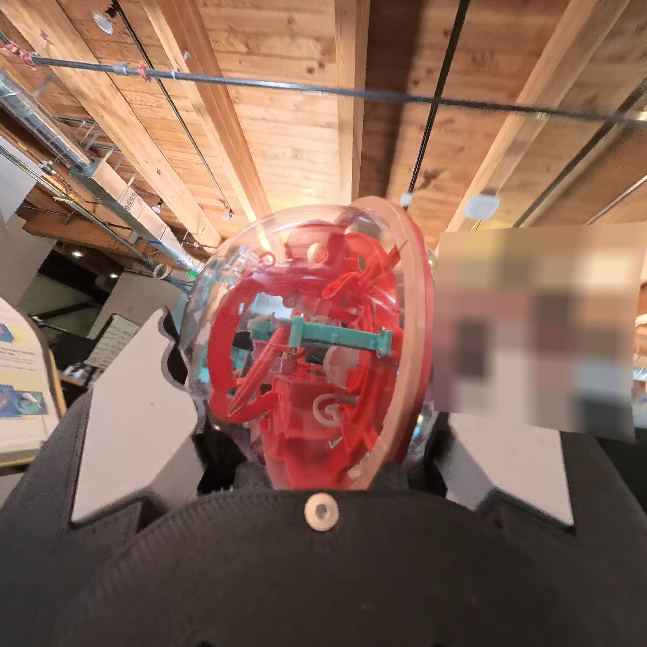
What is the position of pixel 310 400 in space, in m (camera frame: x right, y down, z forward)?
(-0.005, 0.030, 0.105)

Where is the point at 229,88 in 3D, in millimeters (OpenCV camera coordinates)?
(-841, -2116, 2440)

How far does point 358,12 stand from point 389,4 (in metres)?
0.356

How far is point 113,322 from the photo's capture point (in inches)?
64.69

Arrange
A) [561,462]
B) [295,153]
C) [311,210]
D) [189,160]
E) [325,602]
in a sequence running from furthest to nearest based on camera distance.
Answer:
[189,160], [295,153], [311,210], [561,462], [325,602]

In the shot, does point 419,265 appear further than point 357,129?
No

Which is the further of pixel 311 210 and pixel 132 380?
pixel 311 210

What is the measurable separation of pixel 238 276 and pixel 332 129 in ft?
9.917

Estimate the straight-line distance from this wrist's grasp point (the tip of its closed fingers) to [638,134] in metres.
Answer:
3.204

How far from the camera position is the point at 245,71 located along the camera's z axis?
2.270 meters

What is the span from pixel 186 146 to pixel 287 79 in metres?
1.629

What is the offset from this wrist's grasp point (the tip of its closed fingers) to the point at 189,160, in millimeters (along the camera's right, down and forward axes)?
(-1670, -2025, 3240)

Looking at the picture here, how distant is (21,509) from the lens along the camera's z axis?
0.053 metres

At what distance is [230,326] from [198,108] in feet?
9.843

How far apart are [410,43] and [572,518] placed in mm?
2684

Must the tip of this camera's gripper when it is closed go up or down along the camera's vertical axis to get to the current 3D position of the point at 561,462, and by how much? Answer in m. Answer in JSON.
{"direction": "down", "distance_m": 0.047}

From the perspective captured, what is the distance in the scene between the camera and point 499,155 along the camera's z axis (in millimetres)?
2073

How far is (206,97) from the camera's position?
2240 millimetres

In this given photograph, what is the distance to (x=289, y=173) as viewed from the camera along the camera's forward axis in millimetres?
3188

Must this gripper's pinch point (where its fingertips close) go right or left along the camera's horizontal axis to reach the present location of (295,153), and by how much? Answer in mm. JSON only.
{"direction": "left", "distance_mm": 301}

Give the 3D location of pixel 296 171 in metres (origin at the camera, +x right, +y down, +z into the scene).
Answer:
(-0.309, -1.754, 3.129)

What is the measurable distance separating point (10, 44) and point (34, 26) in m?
0.258

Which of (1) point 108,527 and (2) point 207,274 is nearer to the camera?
(1) point 108,527

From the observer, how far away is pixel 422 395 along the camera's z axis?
0.081 metres

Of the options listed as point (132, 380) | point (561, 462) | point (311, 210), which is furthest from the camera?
point (311, 210)

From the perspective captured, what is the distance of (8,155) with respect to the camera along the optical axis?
10.837 feet

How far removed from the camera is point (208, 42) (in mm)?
2129
